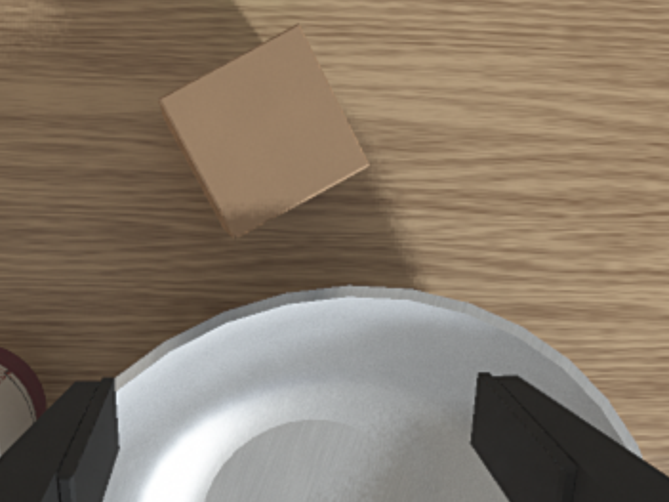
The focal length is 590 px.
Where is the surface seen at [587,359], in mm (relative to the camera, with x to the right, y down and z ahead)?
(95, 42, 245)

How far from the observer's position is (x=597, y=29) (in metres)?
0.233

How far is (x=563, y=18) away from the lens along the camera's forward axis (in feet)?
0.752

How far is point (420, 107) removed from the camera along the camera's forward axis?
0.219m

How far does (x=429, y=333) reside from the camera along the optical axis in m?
0.190

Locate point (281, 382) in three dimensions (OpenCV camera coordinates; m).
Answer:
(-0.019, 0.046, 0.207)

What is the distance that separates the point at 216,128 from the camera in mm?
159

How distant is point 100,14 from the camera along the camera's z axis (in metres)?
0.188

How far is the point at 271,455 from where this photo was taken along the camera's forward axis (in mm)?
213

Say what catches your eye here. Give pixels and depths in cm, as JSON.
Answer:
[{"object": "block", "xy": [263, 132], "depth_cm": 16.3}, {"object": "bowl", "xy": [324, 457], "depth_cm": 21.8}]

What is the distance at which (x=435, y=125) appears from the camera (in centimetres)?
22.1
